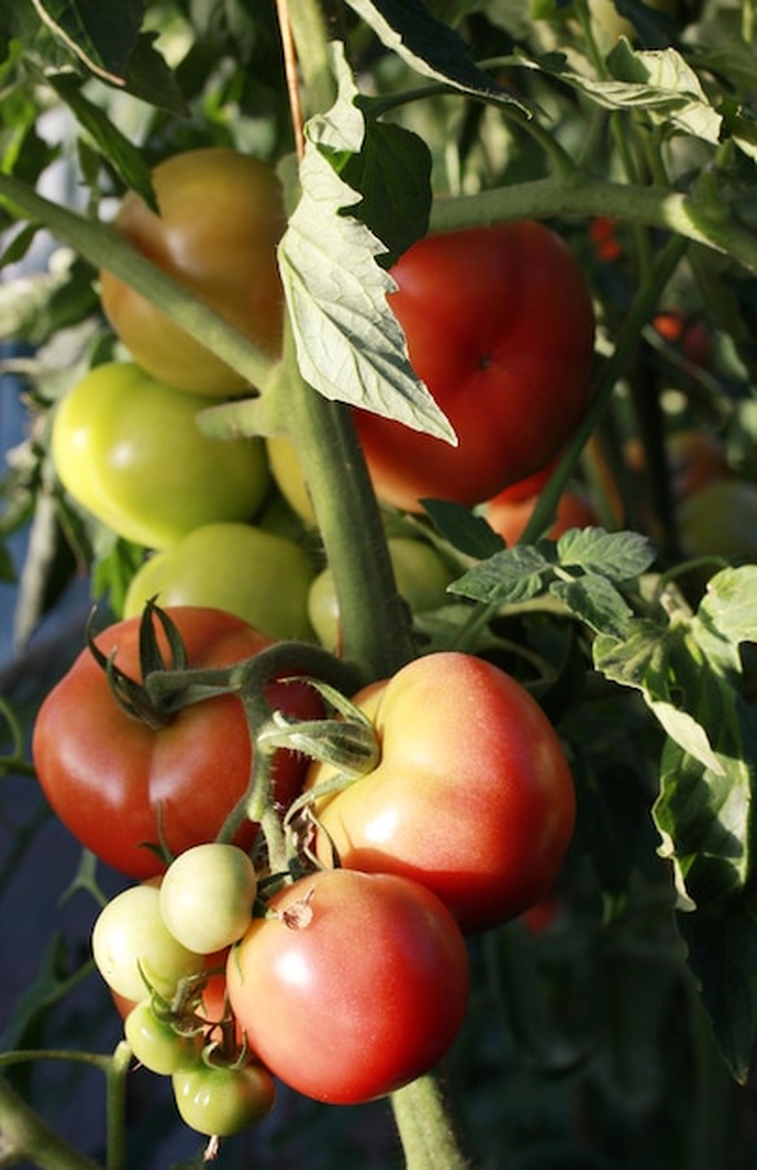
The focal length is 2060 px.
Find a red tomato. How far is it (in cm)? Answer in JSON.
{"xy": [486, 363], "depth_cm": 62.7}
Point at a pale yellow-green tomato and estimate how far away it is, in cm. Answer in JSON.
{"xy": [232, 578], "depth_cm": 63.9}
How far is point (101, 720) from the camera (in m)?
0.535
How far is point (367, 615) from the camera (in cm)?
54.9
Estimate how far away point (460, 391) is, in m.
0.624
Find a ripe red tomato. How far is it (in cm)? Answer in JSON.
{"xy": [156, 763], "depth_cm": 53.0}
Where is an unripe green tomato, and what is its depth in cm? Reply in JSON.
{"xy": [204, 262], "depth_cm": 62.4}
